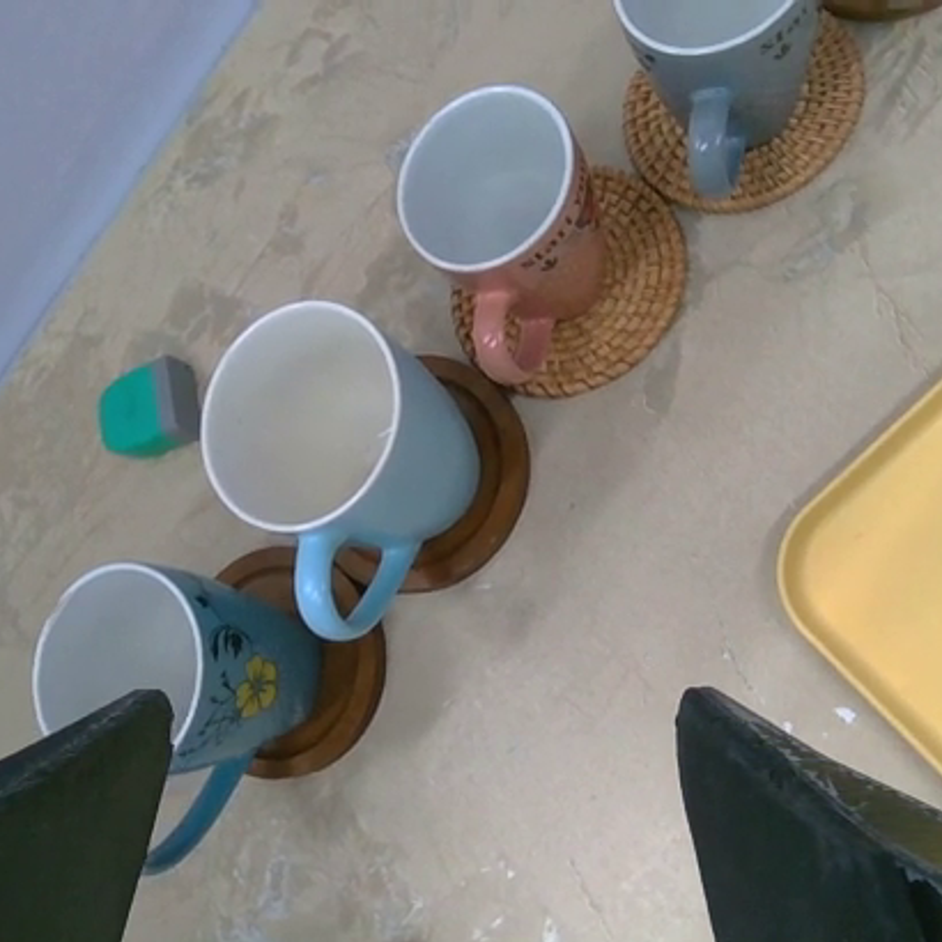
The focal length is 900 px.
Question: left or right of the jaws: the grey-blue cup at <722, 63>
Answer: Right.

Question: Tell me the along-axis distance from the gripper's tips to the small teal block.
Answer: 28.9 cm.

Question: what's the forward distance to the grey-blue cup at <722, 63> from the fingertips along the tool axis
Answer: 23.9 cm.

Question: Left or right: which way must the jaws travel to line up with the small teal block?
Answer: Left.

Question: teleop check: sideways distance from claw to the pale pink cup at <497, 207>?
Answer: 2.1 cm to the right.

